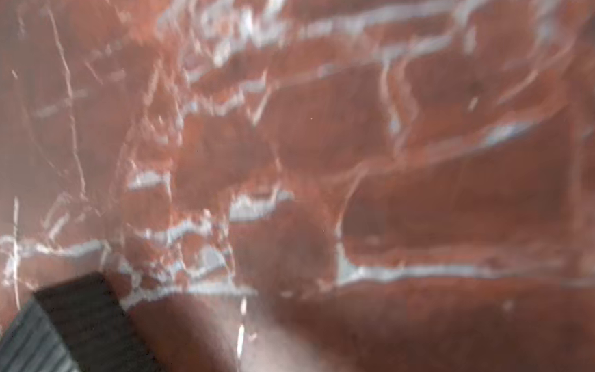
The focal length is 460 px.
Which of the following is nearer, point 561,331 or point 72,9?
point 561,331

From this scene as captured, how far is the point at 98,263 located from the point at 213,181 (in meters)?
0.049

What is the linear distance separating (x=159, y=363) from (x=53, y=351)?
31 mm

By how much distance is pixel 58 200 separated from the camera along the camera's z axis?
5.76 inches

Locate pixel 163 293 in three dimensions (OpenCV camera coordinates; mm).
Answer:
(-40, 30, 133)

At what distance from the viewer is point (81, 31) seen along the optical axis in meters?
0.142

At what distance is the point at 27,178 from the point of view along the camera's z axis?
0.151 meters

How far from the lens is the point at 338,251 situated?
11.7 centimetres

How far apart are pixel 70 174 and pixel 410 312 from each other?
110 millimetres

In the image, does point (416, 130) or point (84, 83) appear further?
point (84, 83)

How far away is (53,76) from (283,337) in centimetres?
11.1

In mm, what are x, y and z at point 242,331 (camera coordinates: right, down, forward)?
(-16, 36, 125)

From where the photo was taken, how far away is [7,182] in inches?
6.10

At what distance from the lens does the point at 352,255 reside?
0.116m

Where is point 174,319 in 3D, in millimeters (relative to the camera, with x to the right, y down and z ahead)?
(-36, 36, 132)

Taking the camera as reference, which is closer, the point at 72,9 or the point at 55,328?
the point at 55,328

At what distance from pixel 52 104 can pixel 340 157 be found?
0.102 metres

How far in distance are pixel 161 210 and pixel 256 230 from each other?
0.102ft

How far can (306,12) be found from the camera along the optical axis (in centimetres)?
11.8

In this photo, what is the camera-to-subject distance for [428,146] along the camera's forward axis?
0.111m

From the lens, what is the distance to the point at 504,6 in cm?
10.6
